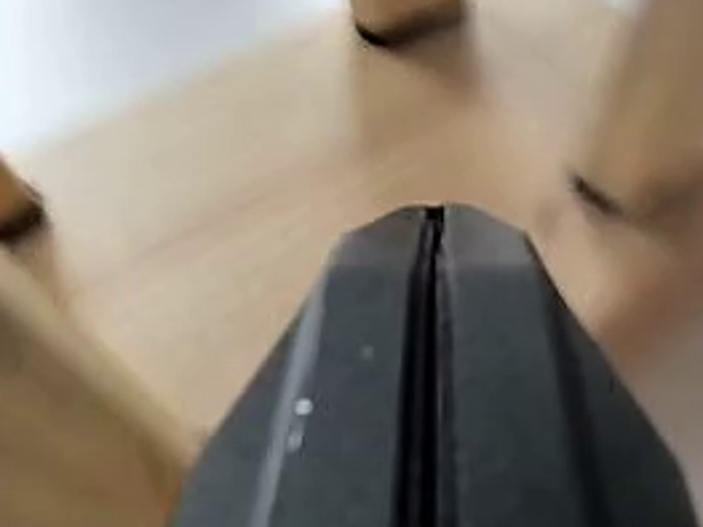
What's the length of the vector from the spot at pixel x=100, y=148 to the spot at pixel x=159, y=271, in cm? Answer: ~5.1 cm
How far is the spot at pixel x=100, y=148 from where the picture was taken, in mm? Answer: ~224 mm
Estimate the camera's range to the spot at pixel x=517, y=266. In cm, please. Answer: ~7.8 cm
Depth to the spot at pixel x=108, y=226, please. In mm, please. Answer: ~205 mm
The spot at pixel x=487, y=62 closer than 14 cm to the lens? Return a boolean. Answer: false
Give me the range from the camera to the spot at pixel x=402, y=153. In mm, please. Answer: ~205 mm
